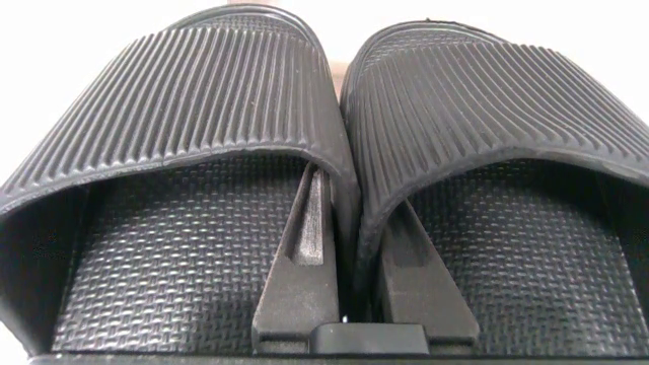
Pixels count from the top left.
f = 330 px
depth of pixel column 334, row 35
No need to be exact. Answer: 0.28 meters
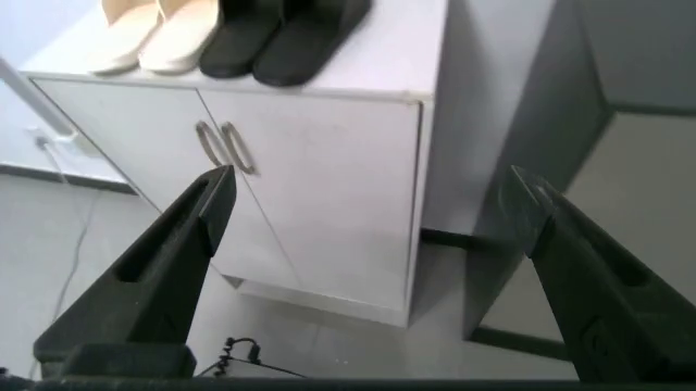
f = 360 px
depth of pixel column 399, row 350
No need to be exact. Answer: 1.00 meters
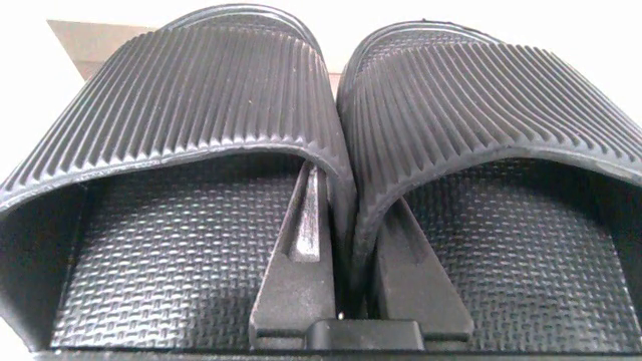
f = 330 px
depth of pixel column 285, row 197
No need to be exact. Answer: 0.12 meters
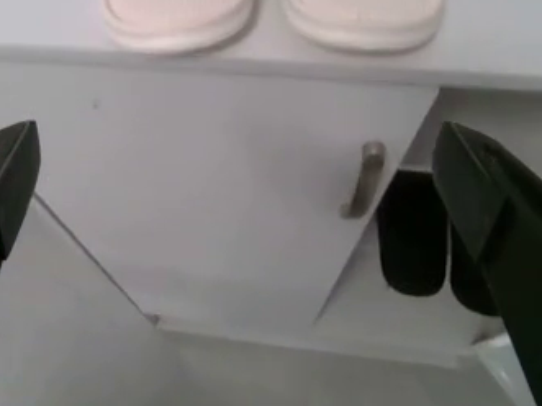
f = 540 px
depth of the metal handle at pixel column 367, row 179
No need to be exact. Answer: 0.33 meters
